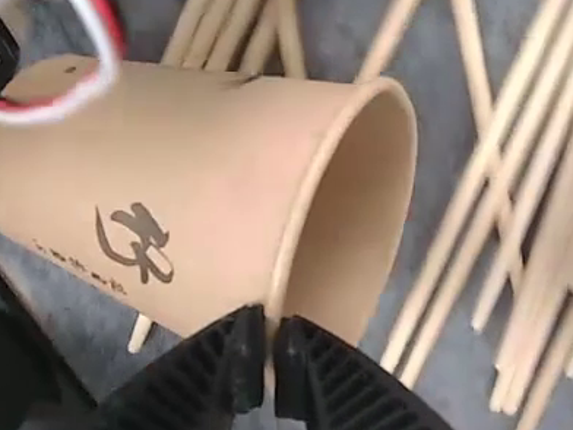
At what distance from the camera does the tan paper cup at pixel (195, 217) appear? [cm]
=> approx. 14.0 cm
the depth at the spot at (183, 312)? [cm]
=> approx. 14.9 cm
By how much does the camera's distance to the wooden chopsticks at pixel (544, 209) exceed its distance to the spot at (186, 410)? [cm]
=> approx. 11.4 cm
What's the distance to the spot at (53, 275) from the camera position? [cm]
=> approx. 23.0 cm
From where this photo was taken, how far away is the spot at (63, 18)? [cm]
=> approx. 20.1 cm
